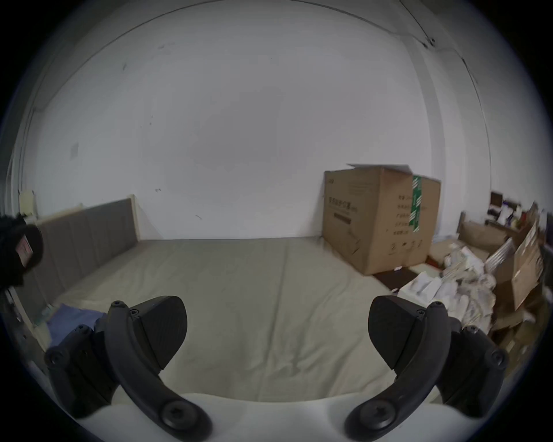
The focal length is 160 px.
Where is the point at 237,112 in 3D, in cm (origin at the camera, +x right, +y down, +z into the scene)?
(-27.0, -76.0, 96.1)

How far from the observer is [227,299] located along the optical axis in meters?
0.53

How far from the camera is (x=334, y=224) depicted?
1.03 meters

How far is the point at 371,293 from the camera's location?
54.4cm

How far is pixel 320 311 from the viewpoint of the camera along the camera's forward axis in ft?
1.57

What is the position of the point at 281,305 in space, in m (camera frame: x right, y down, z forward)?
(0.017, 0.287, 0.510)

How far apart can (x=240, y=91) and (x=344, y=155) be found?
902 mm

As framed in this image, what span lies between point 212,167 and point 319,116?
0.85m

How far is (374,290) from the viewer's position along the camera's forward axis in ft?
1.84

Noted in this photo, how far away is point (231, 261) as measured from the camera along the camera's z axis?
82.2cm

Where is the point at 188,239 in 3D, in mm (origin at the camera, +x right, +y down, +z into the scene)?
(-649, 137, 1099)

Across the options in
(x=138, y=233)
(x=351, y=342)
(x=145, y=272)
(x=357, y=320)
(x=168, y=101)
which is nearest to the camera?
(x=351, y=342)

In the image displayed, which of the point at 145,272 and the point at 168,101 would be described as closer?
the point at 145,272

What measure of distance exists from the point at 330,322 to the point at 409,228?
60.9cm

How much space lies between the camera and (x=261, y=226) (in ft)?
3.87

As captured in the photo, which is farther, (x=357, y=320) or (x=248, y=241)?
(x=248, y=241)

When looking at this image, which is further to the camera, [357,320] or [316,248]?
[316,248]

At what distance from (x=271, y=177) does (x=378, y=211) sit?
0.73 metres

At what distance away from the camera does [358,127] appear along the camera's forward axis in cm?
104.9

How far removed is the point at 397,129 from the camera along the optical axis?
106.3cm

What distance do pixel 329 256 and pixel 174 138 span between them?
1.32m

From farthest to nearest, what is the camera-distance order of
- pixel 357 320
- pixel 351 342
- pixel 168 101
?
pixel 168 101 → pixel 357 320 → pixel 351 342

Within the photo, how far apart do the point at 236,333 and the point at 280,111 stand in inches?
49.46
